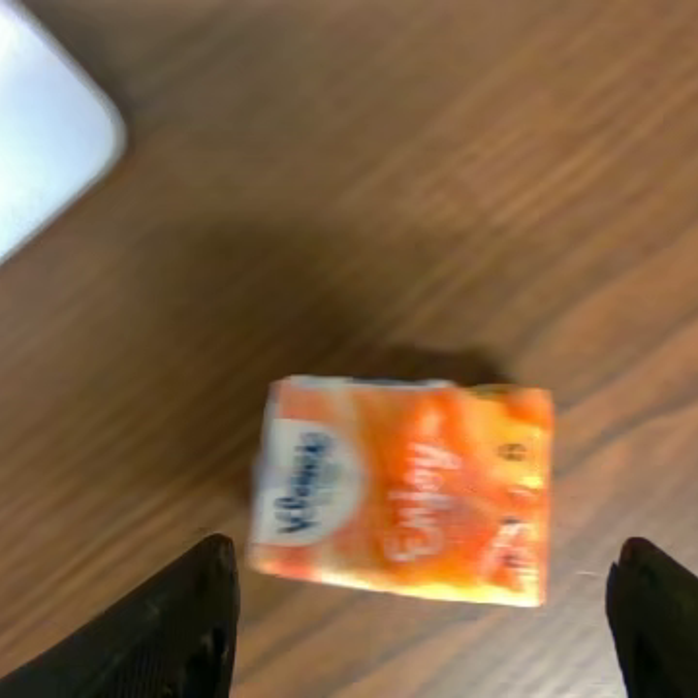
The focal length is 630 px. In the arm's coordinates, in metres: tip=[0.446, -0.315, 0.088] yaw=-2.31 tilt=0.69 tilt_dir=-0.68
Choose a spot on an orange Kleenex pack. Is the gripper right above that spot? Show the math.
Orange Kleenex pack: pixel (400, 491)
Where the gripper would land: (426, 546)
Offset right in the image: about -0.006 m
Offset up in the image: about 0.013 m
Image right, in the arm's axes = (cos(yaw), sin(yaw)) = (cos(-2.31), sin(-2.31)) = (-0.674, -0.739)
Image up, in the arm's axes = (-sin(yaw), cos(yaw)) = (0.739, -0.674)
Move = offset right * image right + offset up * image up = -0.006 * (-0.674, -0.739) + 0.013 * (0.739, -0.674) = (0.014, -0.004) m
Target = tip + move = (0.446, -0.315) + (0.014, -0.004) = (0.460, -0.319) m
Distance to move = sqrt(0.014^2 + (-0.004)^2) = 0.015 m
Lined up (within 0.02 m)? 0.015 < 0.02, so yes
